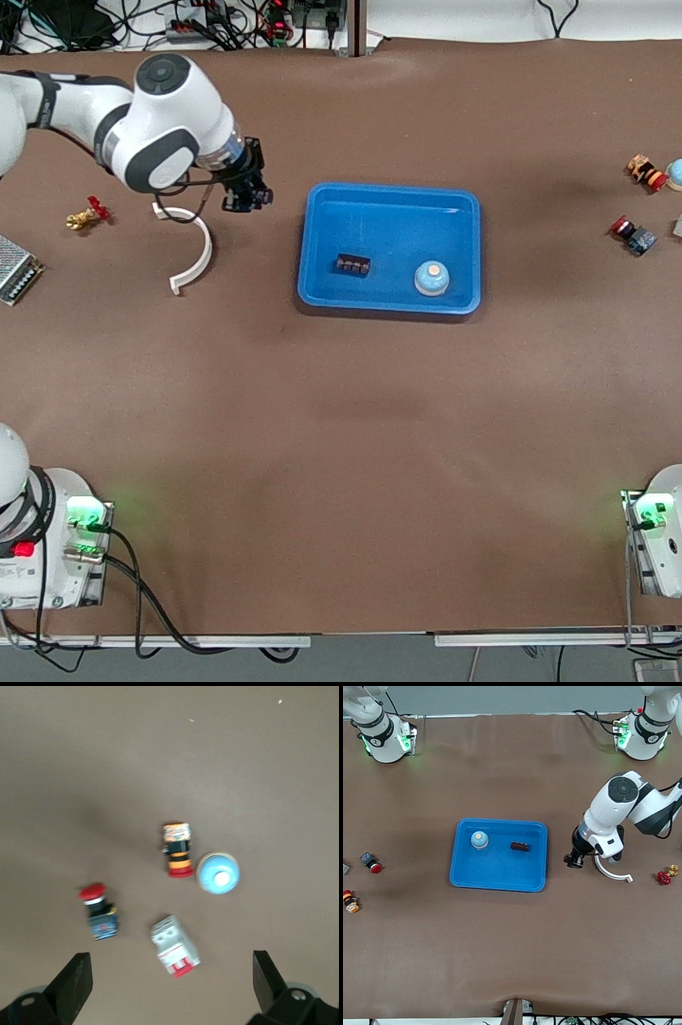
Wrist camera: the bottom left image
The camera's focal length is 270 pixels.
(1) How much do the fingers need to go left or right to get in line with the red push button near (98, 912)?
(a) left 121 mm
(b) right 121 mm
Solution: (a) left 121 mm
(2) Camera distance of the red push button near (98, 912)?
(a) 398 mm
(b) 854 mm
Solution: (a) 398 mm
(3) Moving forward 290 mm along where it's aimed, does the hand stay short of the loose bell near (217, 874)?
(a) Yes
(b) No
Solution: (b) No
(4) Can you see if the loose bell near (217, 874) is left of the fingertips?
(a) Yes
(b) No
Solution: (b) No
